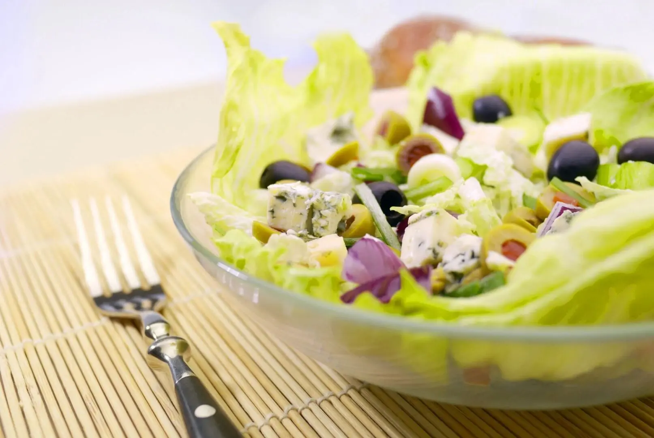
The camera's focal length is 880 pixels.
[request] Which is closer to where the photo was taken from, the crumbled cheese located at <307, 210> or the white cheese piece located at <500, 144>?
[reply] the crumbled cheese
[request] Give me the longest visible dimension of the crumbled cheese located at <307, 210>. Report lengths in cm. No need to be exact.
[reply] It comes to about 3 cm.
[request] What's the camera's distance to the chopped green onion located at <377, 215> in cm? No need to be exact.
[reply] Roughly 33 cm.
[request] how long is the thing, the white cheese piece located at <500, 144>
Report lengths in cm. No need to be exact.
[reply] About 3 cm.
